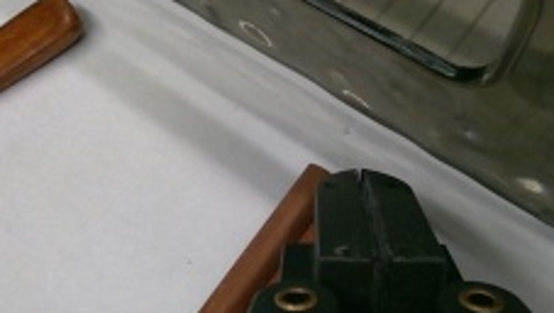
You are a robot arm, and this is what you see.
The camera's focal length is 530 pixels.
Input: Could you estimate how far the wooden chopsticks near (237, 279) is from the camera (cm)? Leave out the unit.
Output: 9.6
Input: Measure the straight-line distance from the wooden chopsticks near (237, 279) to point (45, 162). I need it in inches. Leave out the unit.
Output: 2.5
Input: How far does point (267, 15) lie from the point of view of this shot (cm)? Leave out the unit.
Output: 11.8
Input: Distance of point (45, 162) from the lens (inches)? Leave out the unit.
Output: 5.2
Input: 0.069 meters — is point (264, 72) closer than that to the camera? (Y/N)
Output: N
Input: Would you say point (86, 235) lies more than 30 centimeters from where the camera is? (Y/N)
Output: N
